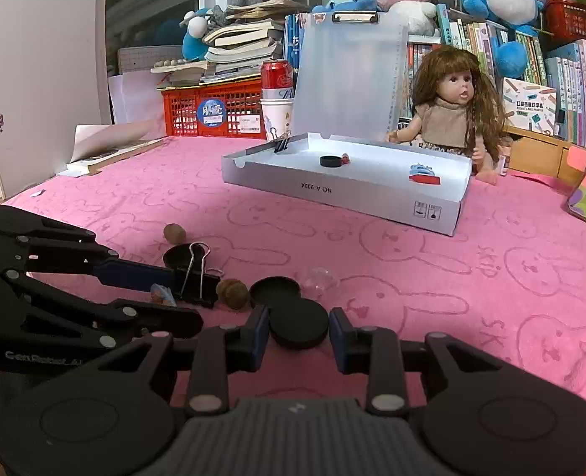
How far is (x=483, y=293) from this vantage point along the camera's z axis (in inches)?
7.81

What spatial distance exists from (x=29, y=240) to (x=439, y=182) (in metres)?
0.451

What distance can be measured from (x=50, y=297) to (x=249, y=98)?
2.228 feet

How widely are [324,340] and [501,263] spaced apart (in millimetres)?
184

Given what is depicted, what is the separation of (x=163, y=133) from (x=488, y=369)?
3.132 ft

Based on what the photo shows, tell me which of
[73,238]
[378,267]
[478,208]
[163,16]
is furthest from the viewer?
[163,16]

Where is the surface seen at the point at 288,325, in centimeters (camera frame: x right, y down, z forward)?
(-0.2, 4.5, 15.7)

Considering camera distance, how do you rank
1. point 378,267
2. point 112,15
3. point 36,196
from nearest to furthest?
point 378,267 → point 36,196 → point 112,15

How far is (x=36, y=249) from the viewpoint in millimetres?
134

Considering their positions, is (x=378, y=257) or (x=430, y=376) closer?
(x=430, y=376)

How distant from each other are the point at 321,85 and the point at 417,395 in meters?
0.600

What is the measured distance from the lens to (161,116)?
81.7 centimetres

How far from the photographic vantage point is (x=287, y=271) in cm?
23.1

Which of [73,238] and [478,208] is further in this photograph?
[478,208]

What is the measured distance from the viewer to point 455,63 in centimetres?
40.0

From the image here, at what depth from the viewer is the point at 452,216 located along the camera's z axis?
0.864 feet

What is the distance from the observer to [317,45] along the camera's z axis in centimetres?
57.1

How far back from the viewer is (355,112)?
0.559m

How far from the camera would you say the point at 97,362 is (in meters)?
0.066

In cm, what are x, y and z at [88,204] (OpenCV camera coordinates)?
(-29.3, -4.9, 37.7)

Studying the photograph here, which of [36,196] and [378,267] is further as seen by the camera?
[36,196]

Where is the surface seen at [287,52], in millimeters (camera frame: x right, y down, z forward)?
(-13, -414, 612)

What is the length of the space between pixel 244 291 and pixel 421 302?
0.385 ft
